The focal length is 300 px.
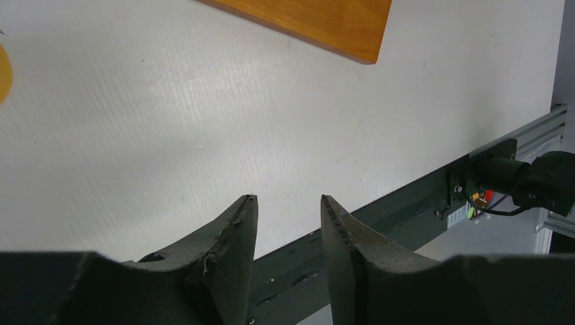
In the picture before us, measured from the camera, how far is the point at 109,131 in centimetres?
24.9

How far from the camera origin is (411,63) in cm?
39.4

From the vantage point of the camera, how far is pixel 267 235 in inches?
13.77

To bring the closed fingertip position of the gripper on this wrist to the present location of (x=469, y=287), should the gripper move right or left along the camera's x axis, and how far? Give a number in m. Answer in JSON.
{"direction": "right", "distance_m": 0.021}

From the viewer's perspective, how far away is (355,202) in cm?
40.5

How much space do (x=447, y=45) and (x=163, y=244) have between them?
452mm

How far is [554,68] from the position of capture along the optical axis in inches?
22.65

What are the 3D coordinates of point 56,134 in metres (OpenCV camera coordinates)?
(-0.188, -0.025, 0.232)

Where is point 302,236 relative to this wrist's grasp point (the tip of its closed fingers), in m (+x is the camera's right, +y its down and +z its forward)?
(0.016, 0.072, 0.228)

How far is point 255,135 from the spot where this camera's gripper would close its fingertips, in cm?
17.5

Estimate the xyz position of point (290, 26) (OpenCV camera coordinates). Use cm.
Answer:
(-0.1, -13.4, 28.2)

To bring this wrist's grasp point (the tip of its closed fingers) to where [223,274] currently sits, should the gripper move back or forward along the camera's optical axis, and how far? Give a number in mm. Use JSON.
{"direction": "back", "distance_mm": 71}

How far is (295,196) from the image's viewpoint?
356 mm

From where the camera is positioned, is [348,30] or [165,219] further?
[348,30]

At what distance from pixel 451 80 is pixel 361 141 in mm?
188

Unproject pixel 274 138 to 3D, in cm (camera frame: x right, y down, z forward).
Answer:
(-1.9, -3.0, 32.4)

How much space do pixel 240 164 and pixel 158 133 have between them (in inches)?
3.38

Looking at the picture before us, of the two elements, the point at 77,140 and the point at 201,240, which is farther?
the point at 77,140

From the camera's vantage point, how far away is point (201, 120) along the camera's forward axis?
282 millimetres

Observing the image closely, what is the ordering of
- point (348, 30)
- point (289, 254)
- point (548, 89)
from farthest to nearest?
point (548, 89), point (289, 254), point (348, 30)

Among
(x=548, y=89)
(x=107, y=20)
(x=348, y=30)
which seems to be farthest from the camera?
(x=548, y=89)

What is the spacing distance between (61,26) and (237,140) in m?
0.166

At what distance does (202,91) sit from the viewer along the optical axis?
10.89 inches

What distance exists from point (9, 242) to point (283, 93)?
27.2 cm

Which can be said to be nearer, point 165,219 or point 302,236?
point 165,219

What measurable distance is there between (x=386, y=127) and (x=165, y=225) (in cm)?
29.8

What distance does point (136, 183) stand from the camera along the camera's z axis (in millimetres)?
269
